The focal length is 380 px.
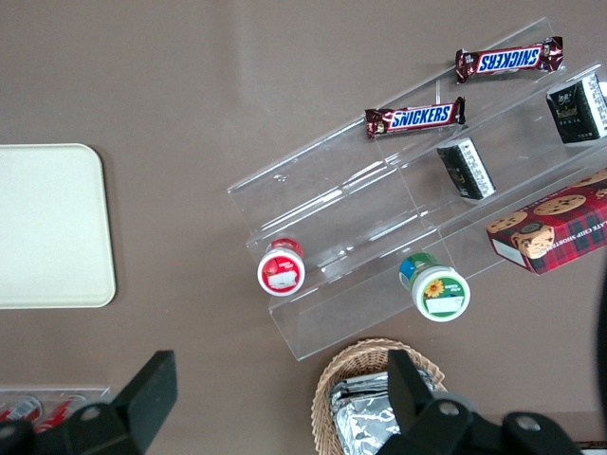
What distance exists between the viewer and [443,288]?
35.7 centimetres

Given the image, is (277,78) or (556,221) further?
(277,78)

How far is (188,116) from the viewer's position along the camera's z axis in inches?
21.94

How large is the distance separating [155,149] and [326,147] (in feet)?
0.84

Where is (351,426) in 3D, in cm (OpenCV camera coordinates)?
(5.9, 28.4, 53.3)

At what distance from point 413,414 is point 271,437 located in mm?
622

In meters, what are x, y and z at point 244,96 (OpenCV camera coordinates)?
(-0.096, -0.189, 0.554)

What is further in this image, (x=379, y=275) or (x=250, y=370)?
(x=250, y=370)

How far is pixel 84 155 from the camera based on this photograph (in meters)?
0.56

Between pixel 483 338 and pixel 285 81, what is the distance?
511 millimetres

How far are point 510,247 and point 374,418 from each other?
1.004 ft

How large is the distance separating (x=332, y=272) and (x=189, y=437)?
1.245 ft

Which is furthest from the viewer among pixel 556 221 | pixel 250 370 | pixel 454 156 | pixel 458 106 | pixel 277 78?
pixel 250 370

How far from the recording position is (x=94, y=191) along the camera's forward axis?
1.887 feet

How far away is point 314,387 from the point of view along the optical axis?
628 millimetres

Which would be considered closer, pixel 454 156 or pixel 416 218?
pixel 454 156

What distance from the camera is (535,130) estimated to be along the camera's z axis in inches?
22.06

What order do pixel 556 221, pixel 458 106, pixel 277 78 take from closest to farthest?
pixel 556 221 → pixel 458 106 → pixel 277 78

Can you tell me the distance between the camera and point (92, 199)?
0.58m

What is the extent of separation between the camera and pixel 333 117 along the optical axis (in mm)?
556

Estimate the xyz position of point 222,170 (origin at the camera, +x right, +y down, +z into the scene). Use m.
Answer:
(-0.132, -0.083, 0.570)

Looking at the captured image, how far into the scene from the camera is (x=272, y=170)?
567 millimetres

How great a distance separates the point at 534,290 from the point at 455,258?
19.8 centimetres
